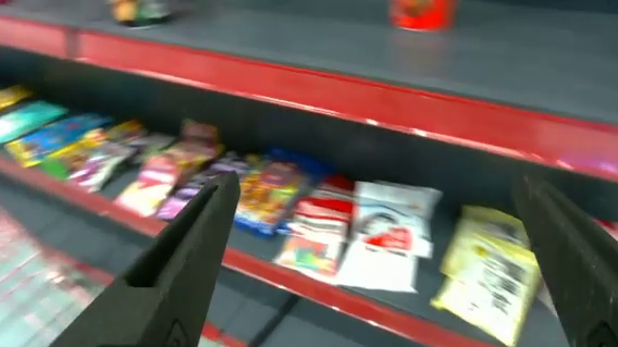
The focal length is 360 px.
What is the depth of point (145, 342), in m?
0.068
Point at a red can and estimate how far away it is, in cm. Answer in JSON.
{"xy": [427, 20], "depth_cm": 42.7}
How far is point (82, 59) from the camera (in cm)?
48.0
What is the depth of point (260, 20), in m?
0.494
